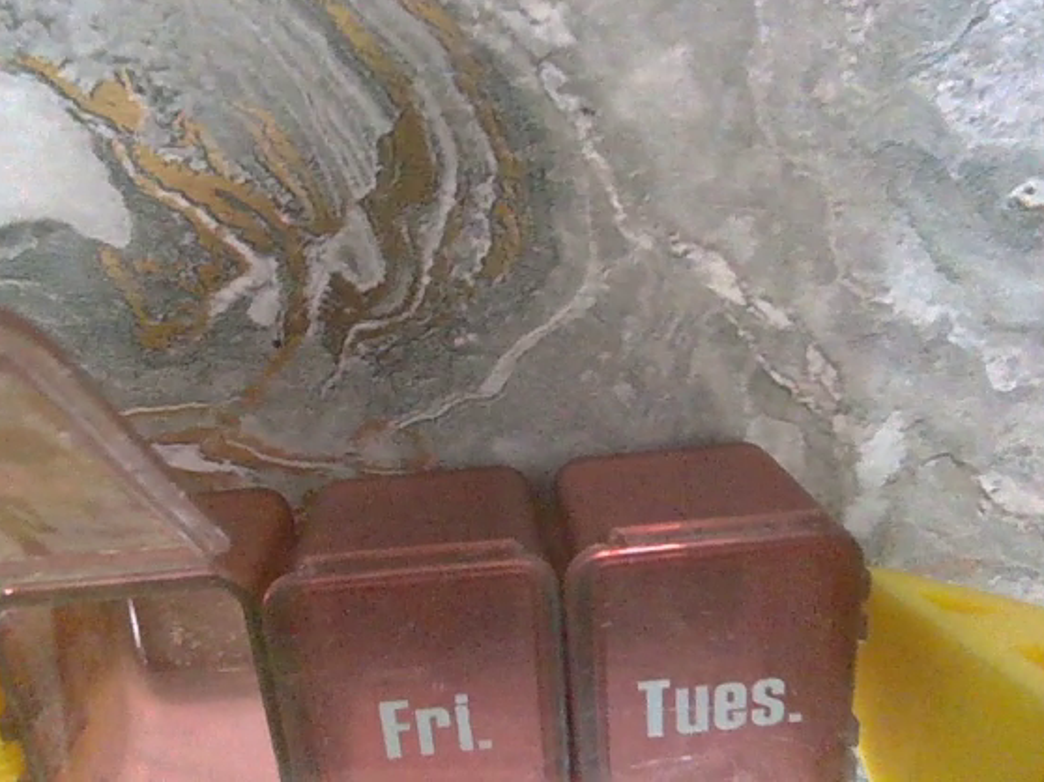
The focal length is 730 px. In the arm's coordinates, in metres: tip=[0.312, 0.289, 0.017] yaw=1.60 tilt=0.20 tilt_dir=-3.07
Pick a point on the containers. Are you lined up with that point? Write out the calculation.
Containers: pixel (567, 633)
Spot straight below the gripper: (465, 610)
Error right in the image ≈ 0.010 m
Error up in the image ≈ 0.010 m, ignoring height (the point only appears below the landing spot because of the viewpoint)
Image right, in the arm's axes = (cos(yaw), sin(yaw)) = (cos(1.60), sin(1.60)) = (-0.029, 1.000)
Image up, in the arm's axes = (-sin(yaw), cos(yaw)) = (-1.000, -0.029)
Move = error right × image right + error up × image up = 0.010 × (-0.029, 1.000) + 0.010 × (-1.000, -0.029) = (-0.010, 0.010) m
Target = tip + move = (0.312, 0.289) + (-0.010, 0.010) = (0.302, 0.299) m
Distance to move = √((-0.010)² + 0.010²) = 0.014 m
Lined up (within 0.02 m)? 0.014 < 0.02, so yes
